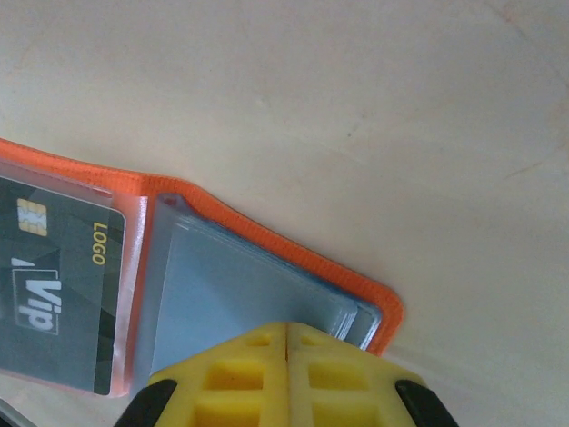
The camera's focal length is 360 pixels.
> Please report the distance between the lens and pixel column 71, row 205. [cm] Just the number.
9.9
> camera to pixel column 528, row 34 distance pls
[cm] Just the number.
6.3
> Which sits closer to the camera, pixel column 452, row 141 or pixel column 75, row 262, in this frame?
pixel column 452, row 141
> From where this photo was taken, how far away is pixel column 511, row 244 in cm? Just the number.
7.5
